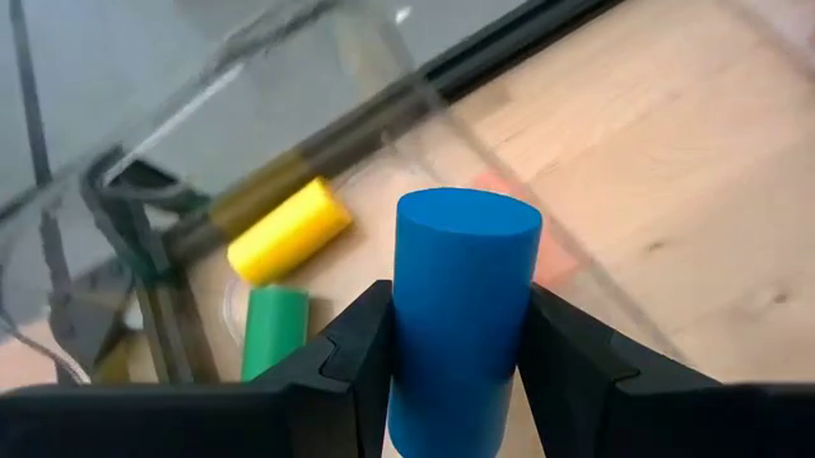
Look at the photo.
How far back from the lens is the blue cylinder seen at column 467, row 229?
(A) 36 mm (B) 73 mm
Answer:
(B)
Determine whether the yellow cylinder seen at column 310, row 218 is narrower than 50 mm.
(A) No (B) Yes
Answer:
(B)
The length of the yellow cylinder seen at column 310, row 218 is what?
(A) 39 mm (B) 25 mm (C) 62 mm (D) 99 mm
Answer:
(C)
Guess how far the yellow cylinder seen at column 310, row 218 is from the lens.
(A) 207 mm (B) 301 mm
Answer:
(A)
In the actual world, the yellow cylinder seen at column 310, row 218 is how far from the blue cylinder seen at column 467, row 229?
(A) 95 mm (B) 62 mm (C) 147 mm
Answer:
(C)
